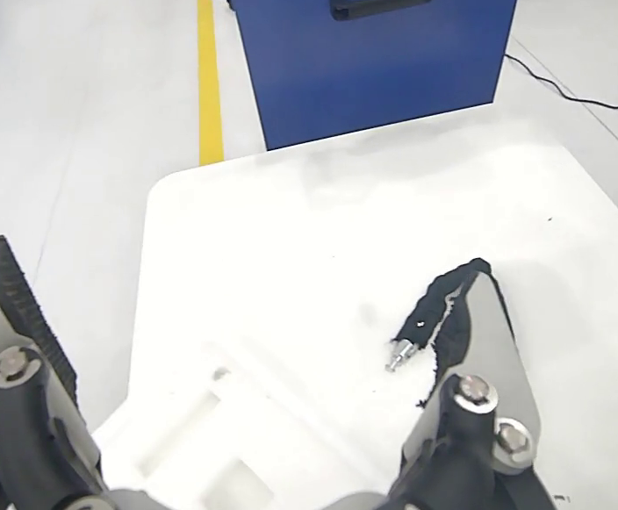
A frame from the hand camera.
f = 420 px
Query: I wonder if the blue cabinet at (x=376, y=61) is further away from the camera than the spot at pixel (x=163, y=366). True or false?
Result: true
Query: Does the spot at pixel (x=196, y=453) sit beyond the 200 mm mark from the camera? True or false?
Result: true
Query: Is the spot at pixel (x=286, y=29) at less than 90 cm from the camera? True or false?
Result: true
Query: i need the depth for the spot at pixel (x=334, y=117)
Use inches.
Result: 29.0 in
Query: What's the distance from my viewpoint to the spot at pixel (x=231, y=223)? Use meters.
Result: 0.590 m
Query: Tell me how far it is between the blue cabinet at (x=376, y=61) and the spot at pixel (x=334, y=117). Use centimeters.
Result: 11.0 cm
